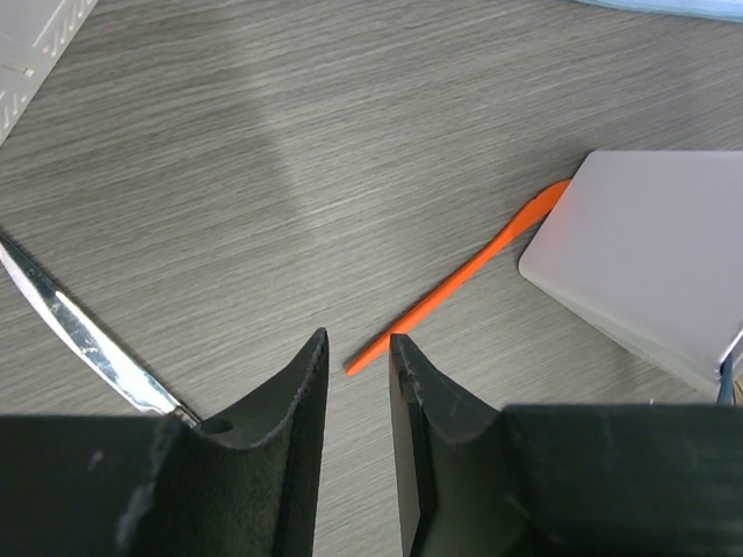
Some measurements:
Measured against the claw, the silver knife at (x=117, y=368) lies left.
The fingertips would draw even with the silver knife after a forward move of 1.3 inches.
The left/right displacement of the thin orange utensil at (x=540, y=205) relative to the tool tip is 4.2 inches right.
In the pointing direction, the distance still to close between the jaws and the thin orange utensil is 5.2 inches.
